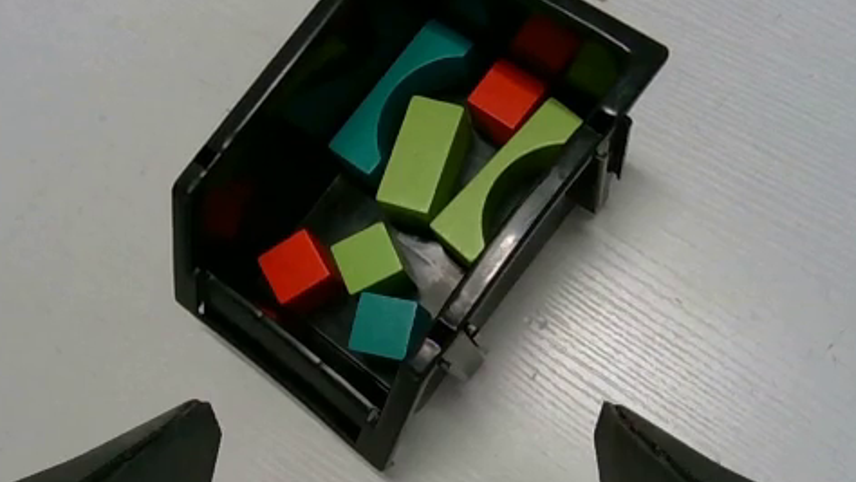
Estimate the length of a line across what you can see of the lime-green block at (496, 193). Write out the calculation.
Physical span ≈ 7.6 cm
Endpoints: (447, 247), (572, 113)
Span in the image = √((572 - 447)² + (247 - 113)²) = 183 px
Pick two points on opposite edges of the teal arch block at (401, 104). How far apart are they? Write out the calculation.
Physical span ≈ 7.3 cm
Endpoints: (352, 164), (459, 35)
Span in the image = √((459 - 352)² + (164 - 35)²) = 168 px
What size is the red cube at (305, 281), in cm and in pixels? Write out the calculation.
Physical span ≈ 3.1 cm
Endpoints: (286, 241), (318, 306)
Span in the image = √((318 - 286)² + (306 - 241)²) = 72 px
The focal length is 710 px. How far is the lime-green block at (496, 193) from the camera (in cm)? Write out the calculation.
Distance = focal length × physical span / span in the image = 710 × 7.6 / 183 = 29.5 cm
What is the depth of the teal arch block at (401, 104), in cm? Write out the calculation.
Distance = focal length × physical span / span in the image = 710 × 7.3 / 168 = 30.9 cm
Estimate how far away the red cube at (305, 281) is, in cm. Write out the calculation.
Distance = focal length × physical span / span in the image = 710 × 3.1 / 72 = 30.6 cm
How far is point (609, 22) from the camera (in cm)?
24.2
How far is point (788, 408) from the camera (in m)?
0.284
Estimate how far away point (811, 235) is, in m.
0.293
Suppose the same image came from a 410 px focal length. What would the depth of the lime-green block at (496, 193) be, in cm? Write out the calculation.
Distance = focal length × physical span / span in the image = 410 × 7.6 / 183 = 17.0 cm
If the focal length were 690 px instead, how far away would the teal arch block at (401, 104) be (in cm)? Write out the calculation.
Distance = focal length × physical span / span in the image = 690 × 7.3 / 168 = 30.0 cm
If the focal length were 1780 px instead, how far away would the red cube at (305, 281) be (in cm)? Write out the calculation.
Distance = focal length × physical span / span in the image = 1780 × 3.1 / 72 = 76.6 cm
